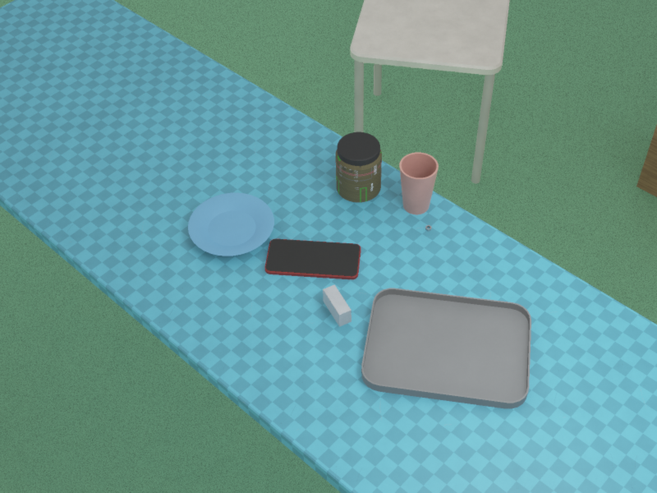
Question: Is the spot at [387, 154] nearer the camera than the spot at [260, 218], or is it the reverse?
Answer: the spot at [260, 218]

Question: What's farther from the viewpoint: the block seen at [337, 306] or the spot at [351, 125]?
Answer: It's the spot at [351, 125].

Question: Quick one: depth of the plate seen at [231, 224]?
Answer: 1.57 metres or so.

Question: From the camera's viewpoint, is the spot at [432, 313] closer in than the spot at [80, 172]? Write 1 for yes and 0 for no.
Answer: 1

